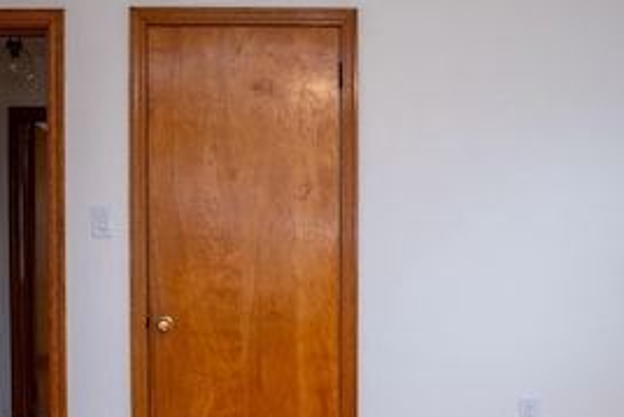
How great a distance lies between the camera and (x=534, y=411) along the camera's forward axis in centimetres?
285

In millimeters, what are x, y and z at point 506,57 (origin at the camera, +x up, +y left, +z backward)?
(608, -799, -2975)

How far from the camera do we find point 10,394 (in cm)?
468

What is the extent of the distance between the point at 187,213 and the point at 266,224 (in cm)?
33

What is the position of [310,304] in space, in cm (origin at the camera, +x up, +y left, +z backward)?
(-40, 0, -290)

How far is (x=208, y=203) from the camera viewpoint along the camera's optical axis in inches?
116

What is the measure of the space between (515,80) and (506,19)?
0.25 m

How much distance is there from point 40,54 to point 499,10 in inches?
121

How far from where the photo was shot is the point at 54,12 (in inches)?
118

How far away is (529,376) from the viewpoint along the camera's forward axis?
2.87 meters

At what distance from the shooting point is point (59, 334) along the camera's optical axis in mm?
2867

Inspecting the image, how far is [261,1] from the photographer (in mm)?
2994

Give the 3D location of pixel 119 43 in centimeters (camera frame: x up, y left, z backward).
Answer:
(66, 78, -299)

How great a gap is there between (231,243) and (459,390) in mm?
1125

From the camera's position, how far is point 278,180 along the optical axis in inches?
115

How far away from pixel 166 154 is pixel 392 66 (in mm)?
992

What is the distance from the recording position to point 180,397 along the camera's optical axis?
9.41 feet

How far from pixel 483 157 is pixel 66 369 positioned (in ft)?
6.29
